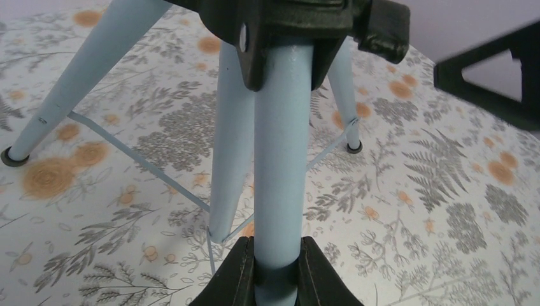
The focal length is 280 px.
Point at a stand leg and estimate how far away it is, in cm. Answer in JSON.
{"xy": [282, 99], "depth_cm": 6.3}
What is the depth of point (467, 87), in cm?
15.2
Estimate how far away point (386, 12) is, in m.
0.062
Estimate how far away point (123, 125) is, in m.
0.321
